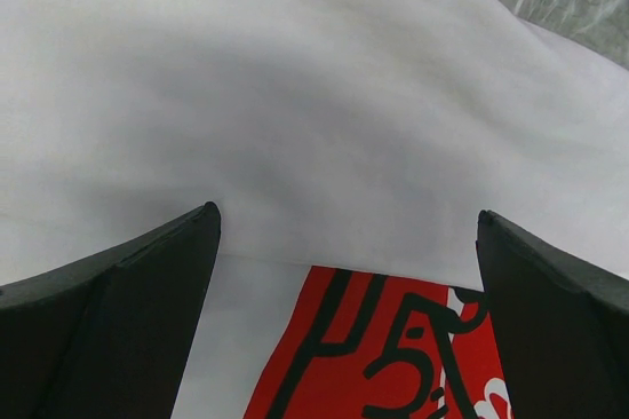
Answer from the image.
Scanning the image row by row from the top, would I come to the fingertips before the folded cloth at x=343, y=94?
No.
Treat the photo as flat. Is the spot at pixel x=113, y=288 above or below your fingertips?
The spot at pixel x=113, y=288 appears below the fingertips in the photo.
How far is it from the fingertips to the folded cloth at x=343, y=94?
That's about 4.8 centimeters.
